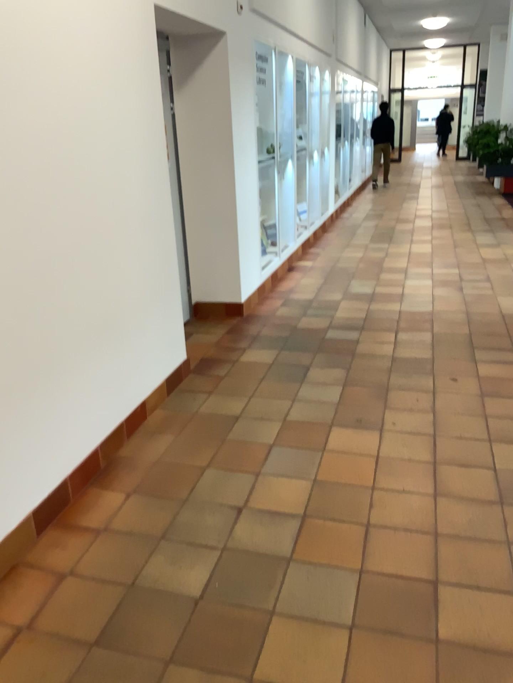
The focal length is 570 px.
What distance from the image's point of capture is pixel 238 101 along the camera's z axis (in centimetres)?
422

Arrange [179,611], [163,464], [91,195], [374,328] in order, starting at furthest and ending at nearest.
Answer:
[374,328]
[163,464]
[91,195]
[179,611]

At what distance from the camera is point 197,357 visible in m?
3.89

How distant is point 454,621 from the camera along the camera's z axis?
1767 mm

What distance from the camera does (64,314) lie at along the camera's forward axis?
235cm

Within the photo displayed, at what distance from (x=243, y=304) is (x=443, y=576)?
10.5 ft

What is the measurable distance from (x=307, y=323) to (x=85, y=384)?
2280 mm

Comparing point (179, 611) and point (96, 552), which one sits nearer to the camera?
point (179, 611)

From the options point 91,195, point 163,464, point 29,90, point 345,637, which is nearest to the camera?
point 345,637

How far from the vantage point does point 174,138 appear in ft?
14.3

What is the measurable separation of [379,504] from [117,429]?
132cm

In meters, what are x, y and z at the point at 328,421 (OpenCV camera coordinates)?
(0.38, 0.46, 2.99)

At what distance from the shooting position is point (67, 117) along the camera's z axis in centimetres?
229

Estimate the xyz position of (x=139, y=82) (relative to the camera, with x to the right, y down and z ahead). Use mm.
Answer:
(-584, -1263, 2869)

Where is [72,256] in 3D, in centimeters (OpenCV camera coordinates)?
(-76, -32, 238)

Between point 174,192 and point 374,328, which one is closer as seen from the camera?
point 174,192

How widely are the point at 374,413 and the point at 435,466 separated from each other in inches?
21.7

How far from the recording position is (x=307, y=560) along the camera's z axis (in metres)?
2.05

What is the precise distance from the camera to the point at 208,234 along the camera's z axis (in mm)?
4590

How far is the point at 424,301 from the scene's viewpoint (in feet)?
15.8

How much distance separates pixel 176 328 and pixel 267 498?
4.87 feet

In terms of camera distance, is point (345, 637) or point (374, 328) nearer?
point (345, 637)

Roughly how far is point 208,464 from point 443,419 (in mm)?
1237
